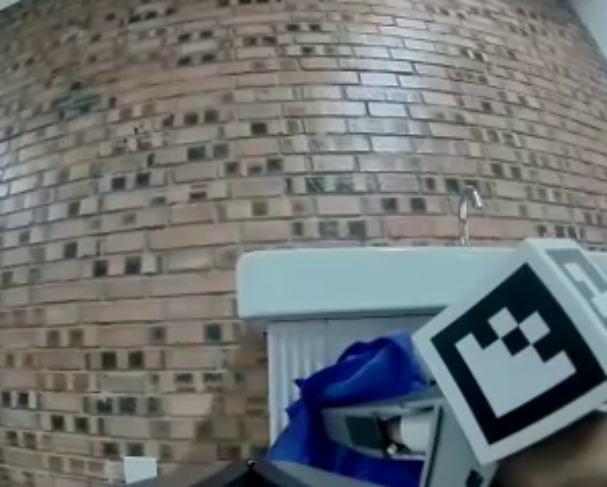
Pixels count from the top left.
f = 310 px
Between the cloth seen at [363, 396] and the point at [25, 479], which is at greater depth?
The point at [25, 479], by depth.
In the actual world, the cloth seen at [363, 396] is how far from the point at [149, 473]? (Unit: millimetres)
Somewhere around 712mm.
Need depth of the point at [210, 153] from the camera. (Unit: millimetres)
807mm from the camera.
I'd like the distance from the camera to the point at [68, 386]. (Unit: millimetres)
It's 587mm away.
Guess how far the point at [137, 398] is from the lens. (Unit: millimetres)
606mm, roughly.
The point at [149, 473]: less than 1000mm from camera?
Yep.
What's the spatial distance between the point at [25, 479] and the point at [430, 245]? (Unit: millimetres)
Just about 1324mm.
